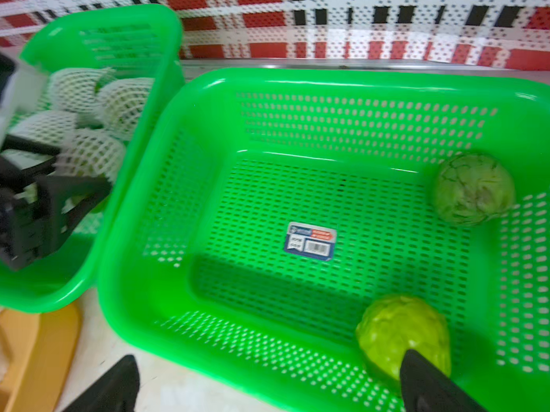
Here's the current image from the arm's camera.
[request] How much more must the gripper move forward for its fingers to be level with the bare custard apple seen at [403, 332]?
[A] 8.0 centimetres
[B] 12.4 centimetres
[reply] A
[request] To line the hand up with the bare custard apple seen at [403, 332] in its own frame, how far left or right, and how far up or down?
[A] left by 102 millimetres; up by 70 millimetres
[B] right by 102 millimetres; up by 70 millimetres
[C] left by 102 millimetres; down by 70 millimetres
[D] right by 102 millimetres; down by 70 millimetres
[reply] D
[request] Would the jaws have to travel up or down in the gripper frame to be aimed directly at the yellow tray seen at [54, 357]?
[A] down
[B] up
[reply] A
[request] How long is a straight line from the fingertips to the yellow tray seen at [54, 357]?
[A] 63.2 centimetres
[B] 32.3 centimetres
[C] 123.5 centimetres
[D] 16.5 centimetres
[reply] B
